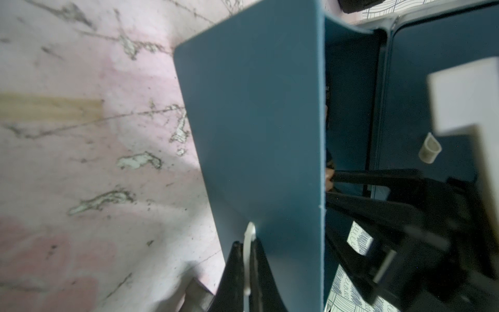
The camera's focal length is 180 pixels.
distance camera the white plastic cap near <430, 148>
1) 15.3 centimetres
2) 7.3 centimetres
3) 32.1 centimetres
1

